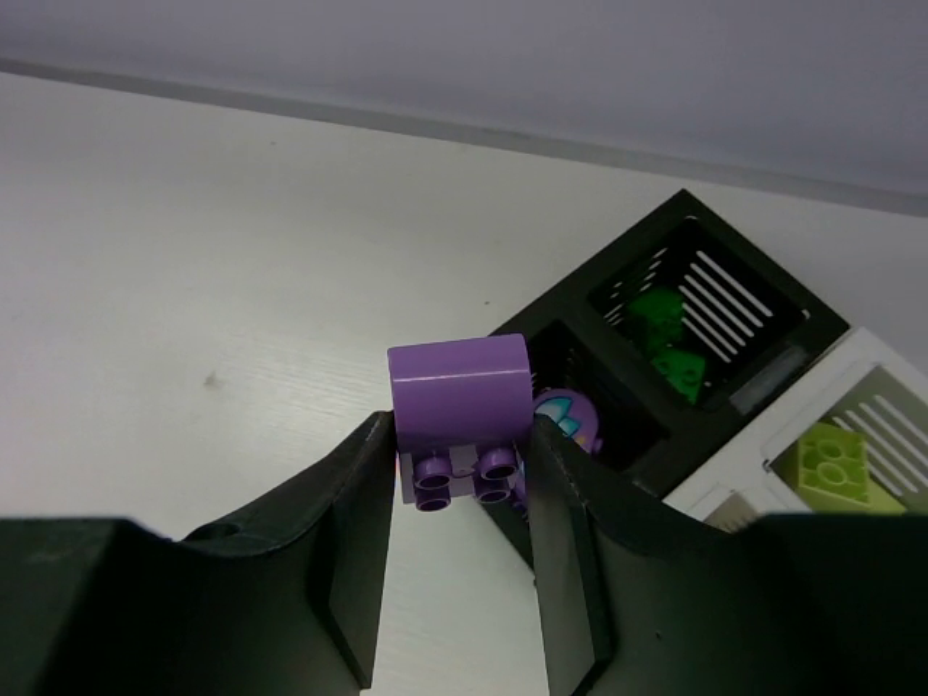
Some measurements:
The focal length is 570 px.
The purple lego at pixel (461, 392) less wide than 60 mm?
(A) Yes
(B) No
A

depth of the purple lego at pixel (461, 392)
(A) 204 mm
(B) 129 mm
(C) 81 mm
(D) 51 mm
B

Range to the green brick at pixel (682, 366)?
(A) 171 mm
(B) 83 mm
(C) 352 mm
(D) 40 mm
C

